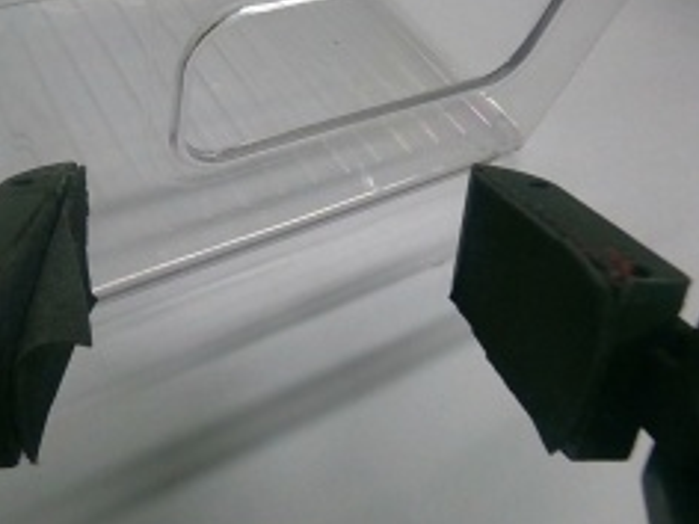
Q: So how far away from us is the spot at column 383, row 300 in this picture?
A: 0.16 m
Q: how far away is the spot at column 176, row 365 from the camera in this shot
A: 0.13 m
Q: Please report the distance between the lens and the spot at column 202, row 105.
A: 0.17 m
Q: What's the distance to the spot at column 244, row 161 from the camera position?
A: 0.16 m
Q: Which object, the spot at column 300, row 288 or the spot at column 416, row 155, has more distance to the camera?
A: The spot at column 416, row 155
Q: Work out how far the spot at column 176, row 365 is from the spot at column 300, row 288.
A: 0.04 m
